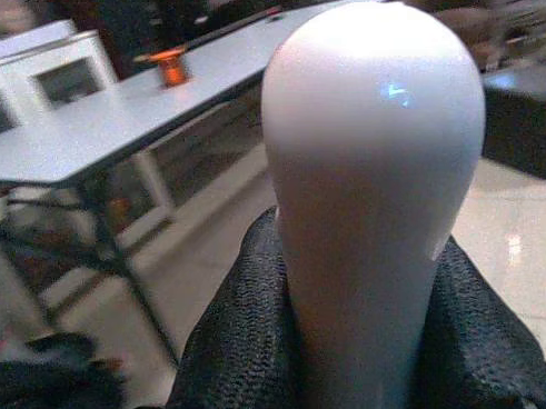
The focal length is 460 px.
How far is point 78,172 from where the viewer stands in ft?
2.28

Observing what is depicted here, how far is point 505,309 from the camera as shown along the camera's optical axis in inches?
2.47

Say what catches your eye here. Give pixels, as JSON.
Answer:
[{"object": "broom handle", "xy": [373, 187]}]

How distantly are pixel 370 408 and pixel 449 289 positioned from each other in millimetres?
21

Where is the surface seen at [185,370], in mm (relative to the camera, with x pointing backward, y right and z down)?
(-60, -11, 21)

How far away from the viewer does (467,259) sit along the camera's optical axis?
71mm

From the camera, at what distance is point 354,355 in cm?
6.1

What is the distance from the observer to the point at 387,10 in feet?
0.20

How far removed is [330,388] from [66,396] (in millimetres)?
1029

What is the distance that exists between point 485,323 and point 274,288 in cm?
2.9

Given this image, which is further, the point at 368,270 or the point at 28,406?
the point at 28,406

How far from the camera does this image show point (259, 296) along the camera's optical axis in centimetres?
6.5

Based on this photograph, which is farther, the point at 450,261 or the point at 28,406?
the point at 28,406

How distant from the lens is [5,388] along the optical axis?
2.983 feet

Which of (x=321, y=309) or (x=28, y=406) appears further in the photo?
(x=28, y=406)

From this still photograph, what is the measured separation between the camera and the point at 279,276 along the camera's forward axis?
0.07 m

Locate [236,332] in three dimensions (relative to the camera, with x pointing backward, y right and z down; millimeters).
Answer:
(-61, -5, 17)
